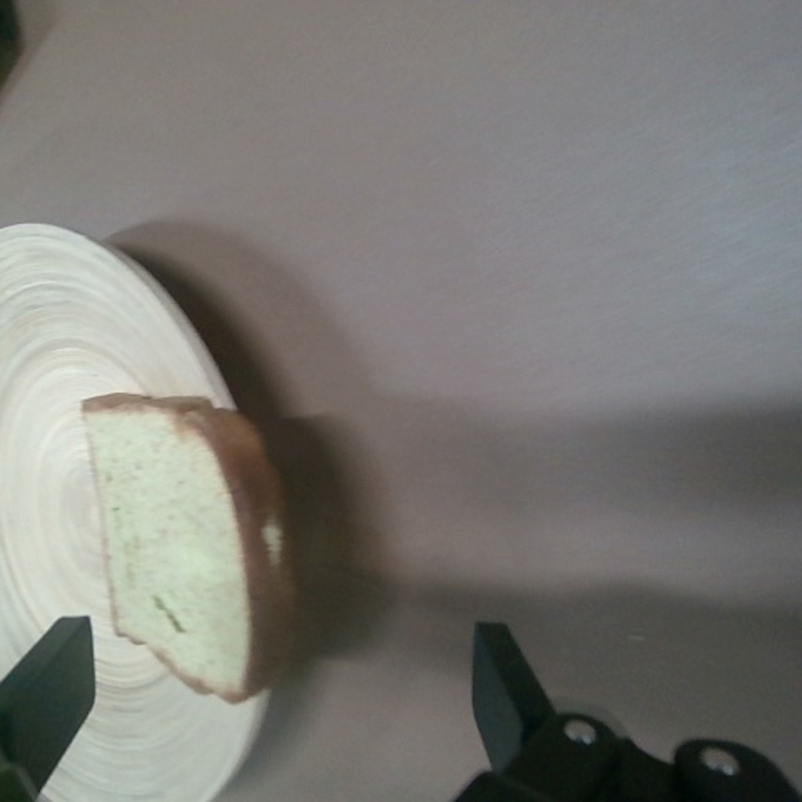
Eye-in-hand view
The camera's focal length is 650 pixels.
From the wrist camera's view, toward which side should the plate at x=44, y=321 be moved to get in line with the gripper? right
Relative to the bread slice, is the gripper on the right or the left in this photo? right
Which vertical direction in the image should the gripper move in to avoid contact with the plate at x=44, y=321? down
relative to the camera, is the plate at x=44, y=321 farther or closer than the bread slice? farther
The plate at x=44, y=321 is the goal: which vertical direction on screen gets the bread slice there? up
